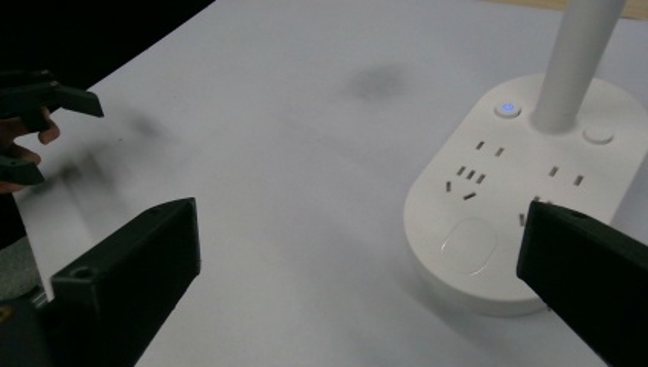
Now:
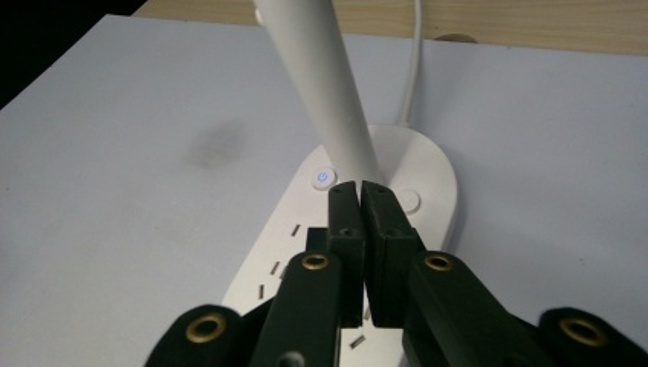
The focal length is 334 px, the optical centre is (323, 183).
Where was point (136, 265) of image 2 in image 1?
[299, 166]
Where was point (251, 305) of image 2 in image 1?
[439, 195]
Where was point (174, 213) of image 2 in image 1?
[335, 131]
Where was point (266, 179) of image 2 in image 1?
[428, 114]
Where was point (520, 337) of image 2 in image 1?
on the gripper
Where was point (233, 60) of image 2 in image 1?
[388, 16]
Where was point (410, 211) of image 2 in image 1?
[601, 142]
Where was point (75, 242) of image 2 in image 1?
[238, 143]
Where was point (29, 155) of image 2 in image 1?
[190, 74]
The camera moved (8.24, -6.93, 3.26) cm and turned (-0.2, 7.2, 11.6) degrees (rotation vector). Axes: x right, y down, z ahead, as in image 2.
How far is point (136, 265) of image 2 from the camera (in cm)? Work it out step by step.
Match in image 1: (299, 166)
Lens distortion: small
Without the rotation = (299, 166) rotated by (0.2, -7.2, -11.6) degrees = (253, 174)
Shift in x = 253 - 136 = 117 px
Pixels from centre = 253 - 323 = -70 px
Depth = (focal length * move right - pixels from centre * move ahead) / shift = (334 * 8.24 - (-70) * 3.26) / 117 = (2752.16 - (-228.2)) / 117 = 2980.36 / 117 = 25.5 cm
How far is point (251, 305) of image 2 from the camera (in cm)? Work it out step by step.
Match in image 1: (439, 195)
Lens distortion: small
Without the rotation = (439, 195) rotated by (0.2, -7.2, -11.6) degrees = (394, 175)
Shift in x = 394 - 251 = 143 px
Pixels from centre = 394 - 323 = 71 px
Depth = (focal length * move right - pixels from centre * move ahead) / shift = (334 * 8.24 - 71 * 3.26) / 143 = (2752.16 - 231.46) / 143 = 2520.7 / 143 = 17.6 cm
